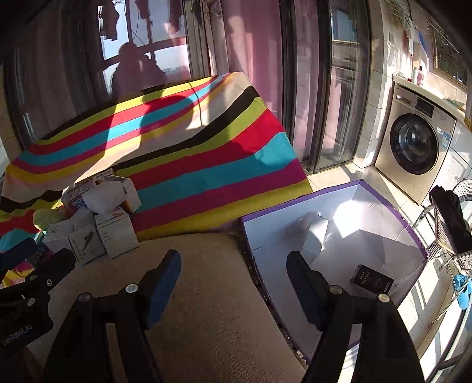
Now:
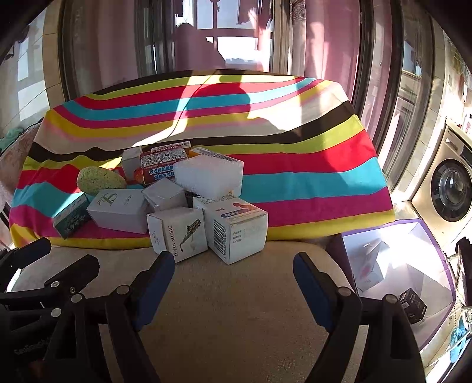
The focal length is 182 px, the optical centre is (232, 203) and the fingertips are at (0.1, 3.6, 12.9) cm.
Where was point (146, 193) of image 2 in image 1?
[71, 220]
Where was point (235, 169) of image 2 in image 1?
[120, 188]
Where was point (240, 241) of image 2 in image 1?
[110, 239]
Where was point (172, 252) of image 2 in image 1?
[78, 257]
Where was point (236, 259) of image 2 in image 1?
[116, 254]
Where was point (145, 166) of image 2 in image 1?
[69, 201]
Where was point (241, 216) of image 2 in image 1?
[107, 223]
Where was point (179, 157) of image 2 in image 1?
[89, 188]
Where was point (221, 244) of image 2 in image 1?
[106, 246]
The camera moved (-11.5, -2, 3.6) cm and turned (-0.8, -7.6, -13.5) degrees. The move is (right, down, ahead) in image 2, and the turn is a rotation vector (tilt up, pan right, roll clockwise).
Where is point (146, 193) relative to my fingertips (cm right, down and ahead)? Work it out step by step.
In image 1: (71, 220)
Lens distortion: too large to triangulate
Depth by eye ≈ 18.3 cm
Right of the camera ≈ -9.4 cm
Down from the camera ≈ -1.1 cm
Offset = (right, down, depth) − fingertips = (-9.4, -1.1, 18.3) − (0.1, 3.6, 12.9) = (-9.5, -4.7, 5.4) cm
Would closing now pinch that exact spot? no
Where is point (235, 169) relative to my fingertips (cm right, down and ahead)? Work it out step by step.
In image 1: (120, 188)
Lens distortion: too large to triangulate
Depth by eye ≈ 19.5 cm
Right of the camera = (x − centre x) × depth / focal length = (235 − 232) × 19.5 / 182 = 0.3 cm
Down from the camera = (y − centre y) × depth / focal length = (169 − 203) × 19.5 / 182 = -3.6 cm
Offset = (right, down, depth) − fingertips = (0.3, -3.6, 19.5) − (0.1, 3.6, 12.9) = (0.2, -7.2, 6.6) cm
Would closing now pinch that exact spot? no
